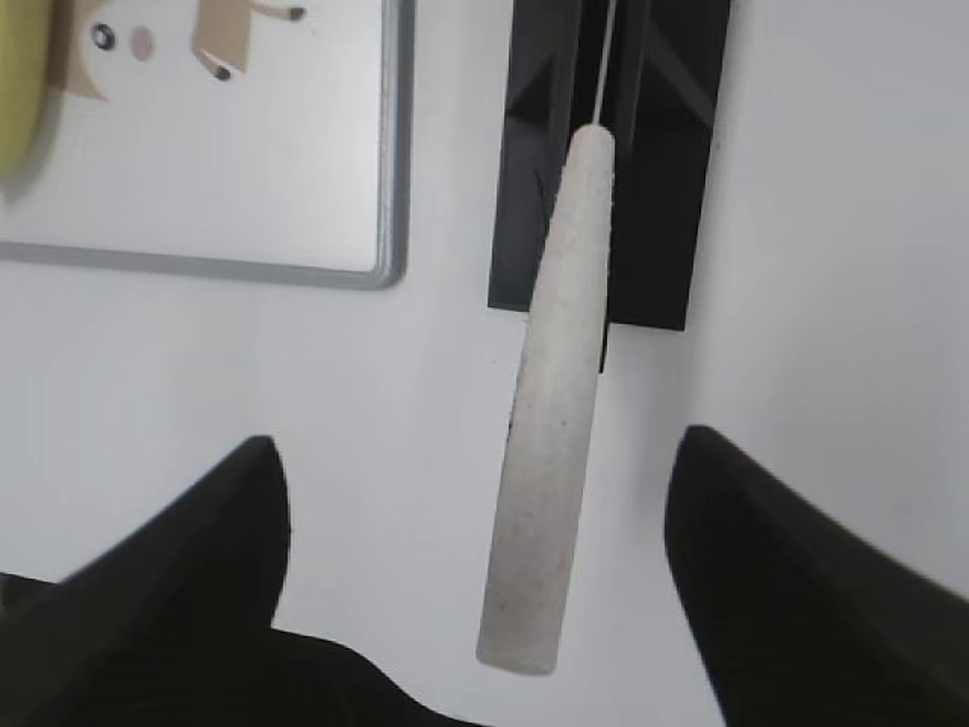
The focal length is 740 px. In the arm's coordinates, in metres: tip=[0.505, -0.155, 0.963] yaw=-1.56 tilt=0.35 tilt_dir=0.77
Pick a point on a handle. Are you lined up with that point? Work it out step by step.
Handle: at (553, 426)
Where the gripper would land: (526, 412)
Gap right in the picture ≈ 0.006 m
Gap up in the picture ≈ -0.003 m
Picture right, in the arm's axes = (cos(yaw), sin(yaw)) = (cos(-1.56), sin(-1.56)) = (0.011, -1.000)
Picture up, in the arm's axes = (-sin(yaw), cos(yaw)) = (1.000, 0.011)
Move = gap right × picture right + gap up × picture up = 0.006 × (0.011, -1.000) + (-0.003) × (1.000, 0.011) = (-0.003, -0.006) m
New position = tip + move = (0.505, -0.155) + (-0.003, -0.006) = (0.502, -0.161) m
Length of the move = √((-0.003)² + (-0.006)²) = 0.007 m
Lined up (within 0.02 m)? 0.007 < 0.02, so yes
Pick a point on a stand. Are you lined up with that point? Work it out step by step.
Stand: at (666, 182)
Where the gripper would land: (526, 412)
Gap right in the picture ≈ 0.031 m
Gap up in the picture ≈ 0.054 m
Picture right, in the arm's axes = (cos(yaw), sin(yaw)) = (cos(-1.56), sin(-1.56)) = (0.011, -1.000)
Picture up, in the arm's axes = (-sin(yaw), cos(yaw)) = (1.000, 0.011)
Move = gap right × picture right + gap up × picture up = 0.031 × (0.011, -1.000) + 0.054 × (1.000, 0.011) = (0.054, -0.030) m
New position = tip + move = (0.505, -0.155) + (0.054, -0.030) = (0.559, -0.185) m
Length of the move = √(0.054² + (-0.030)²) = 0.062 m
Lined up (within 0.02 m)? 0.062 ≥ 0.02, so no
